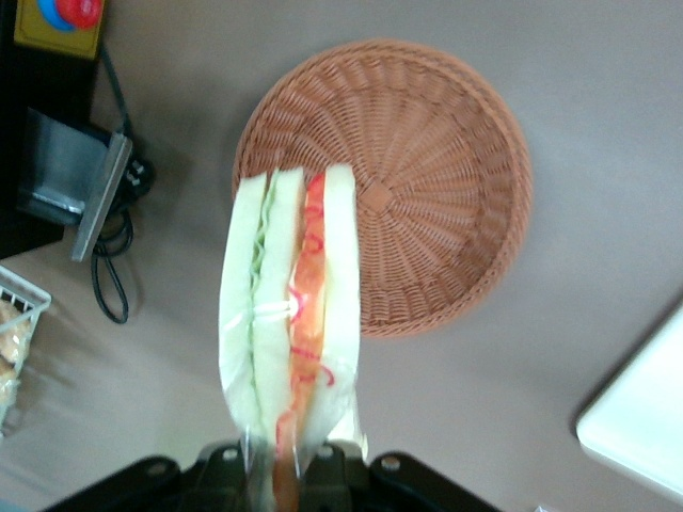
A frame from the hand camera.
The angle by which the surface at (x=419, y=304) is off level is 60 deg.
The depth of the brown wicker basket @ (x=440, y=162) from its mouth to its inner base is 0.04 m.
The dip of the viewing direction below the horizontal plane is 70 deg.
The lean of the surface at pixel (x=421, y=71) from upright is 27 deg.
